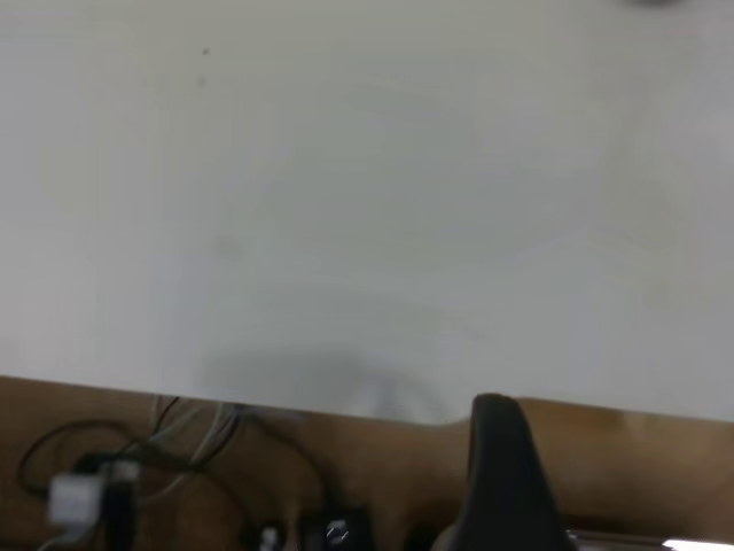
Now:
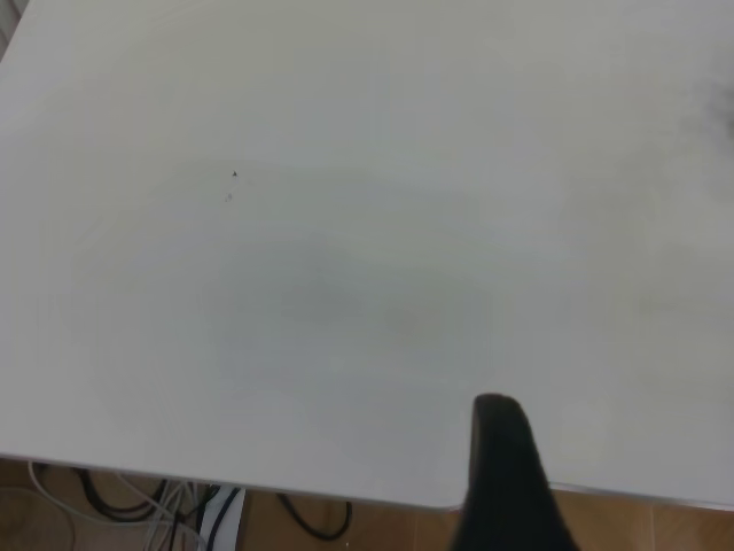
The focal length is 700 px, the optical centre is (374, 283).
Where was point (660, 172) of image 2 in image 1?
[700, 44]
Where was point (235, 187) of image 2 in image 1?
[210, 70]
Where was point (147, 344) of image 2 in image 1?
[130, 260]
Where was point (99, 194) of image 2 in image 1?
[56, 81]
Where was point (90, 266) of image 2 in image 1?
[57, 171]
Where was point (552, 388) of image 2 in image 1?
[555, 303]
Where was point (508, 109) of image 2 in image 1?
out of view
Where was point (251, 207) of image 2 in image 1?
[230, 95]
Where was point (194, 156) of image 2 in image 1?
[159, 30]
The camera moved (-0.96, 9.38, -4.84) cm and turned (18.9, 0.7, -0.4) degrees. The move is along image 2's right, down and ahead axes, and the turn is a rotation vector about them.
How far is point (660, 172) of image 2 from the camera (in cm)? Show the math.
Match in image 1: (700, 44)
Lens distortion: small
With the camera's turn undone = (700, 44) rotated by (-18.9, -0.7, 0.4) degrees = (673, 286)
Shift in y = 286 − 172 = 114 px
Pixels from centre = 286 − 283 = 3 px
Depth = (focal length × move down − pixels from centre × move ahead) ÷ shift = (700 × 9.38 − 3 × (-4.84)) ÷ 114 = (6566 − (-14.52)) ÷ 114 = 6580.52 ÷ 114 = 57.7 cm
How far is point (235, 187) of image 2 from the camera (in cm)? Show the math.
Match in image 1: (210, 70)
Lens distortion: small
With the camera's turn undone = (210, 70) rotated by (-18.9, -0.7, 0.4) degrees = (209, 306)
Shift in y = 306 − 187 = 119 px
Pixels from centre = 306 − 283 = 23 px
Depth = (focal length × move down − pixels from centre × move ahead) ÷ shift = (700 × 9.38 − 23 × (-4.84)) ÷ 119 = (6566 − (-111.32)) ÷ 119 = 6677.32 ÷ 119 = 56.1 cm
